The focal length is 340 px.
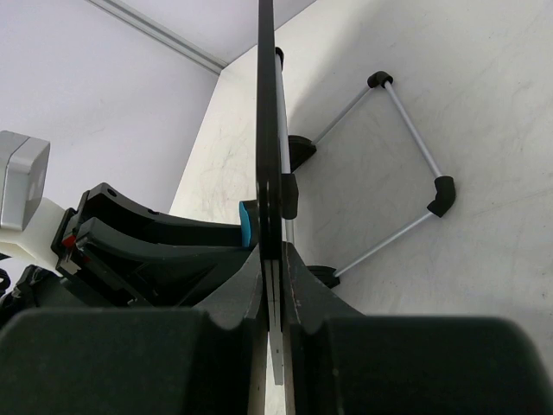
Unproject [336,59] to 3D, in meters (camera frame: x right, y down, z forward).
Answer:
(0.068, -0.175, 0.385)

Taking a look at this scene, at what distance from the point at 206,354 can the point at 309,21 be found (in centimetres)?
53.5

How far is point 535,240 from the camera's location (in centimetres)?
16.5

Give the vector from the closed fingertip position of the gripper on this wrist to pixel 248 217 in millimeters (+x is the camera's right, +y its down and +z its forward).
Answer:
(-20, -14, 100)

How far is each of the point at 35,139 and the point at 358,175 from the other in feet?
0.746

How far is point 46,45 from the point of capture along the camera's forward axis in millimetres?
678

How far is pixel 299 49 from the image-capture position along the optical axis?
47.7 centimetres

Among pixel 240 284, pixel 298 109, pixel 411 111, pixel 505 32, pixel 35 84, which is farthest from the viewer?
pixel 35 84

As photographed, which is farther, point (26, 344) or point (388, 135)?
point (388, 135)

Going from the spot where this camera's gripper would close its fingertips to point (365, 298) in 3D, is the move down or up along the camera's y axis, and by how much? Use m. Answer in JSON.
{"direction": "down", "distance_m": 0.044}

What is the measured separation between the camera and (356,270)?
25.4cm

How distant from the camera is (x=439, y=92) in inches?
9.71

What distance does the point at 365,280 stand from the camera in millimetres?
243

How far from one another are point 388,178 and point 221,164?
381 millimetres

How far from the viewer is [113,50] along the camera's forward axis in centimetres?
73.7

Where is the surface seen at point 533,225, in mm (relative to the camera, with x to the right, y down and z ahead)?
(129, 7, 167)

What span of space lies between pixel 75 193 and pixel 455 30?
0.757 metres

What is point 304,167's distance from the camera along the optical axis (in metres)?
0.362

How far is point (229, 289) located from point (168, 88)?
817 millimetres

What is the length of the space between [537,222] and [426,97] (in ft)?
0.424

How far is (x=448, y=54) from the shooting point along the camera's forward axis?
0.252 metres

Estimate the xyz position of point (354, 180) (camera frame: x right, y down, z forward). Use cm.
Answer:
(6.7, -2.7, 29.0)

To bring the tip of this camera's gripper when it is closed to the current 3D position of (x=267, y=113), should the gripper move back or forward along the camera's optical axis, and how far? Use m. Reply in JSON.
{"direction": "back", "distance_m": 0.053}

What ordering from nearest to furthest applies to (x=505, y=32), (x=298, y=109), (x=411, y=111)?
1. (x=505, y=32)
2. (x=411, y=111)
3. (x=298, y=109)

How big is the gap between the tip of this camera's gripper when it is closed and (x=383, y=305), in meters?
0.113

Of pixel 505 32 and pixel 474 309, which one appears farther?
pixel 505 32

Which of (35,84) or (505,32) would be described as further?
(35,84)
